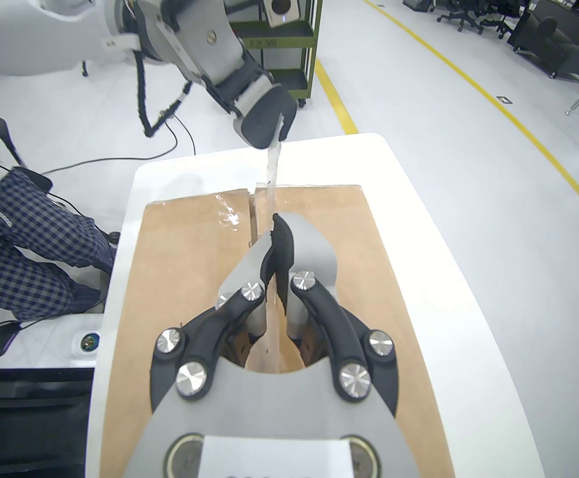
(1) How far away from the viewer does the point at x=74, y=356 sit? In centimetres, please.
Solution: The depth is 50.4 centimetres.
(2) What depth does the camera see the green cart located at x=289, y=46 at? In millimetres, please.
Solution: Depth: 1168 millimetres.
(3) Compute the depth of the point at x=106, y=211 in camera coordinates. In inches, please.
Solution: Its depth is about 41.6 inches.
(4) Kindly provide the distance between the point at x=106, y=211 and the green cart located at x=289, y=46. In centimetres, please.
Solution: approx 132.5 centimetres
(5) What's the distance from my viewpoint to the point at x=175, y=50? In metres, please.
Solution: I'd estimate 0.151 metres.
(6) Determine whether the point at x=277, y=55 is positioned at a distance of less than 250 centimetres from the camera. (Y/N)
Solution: Y
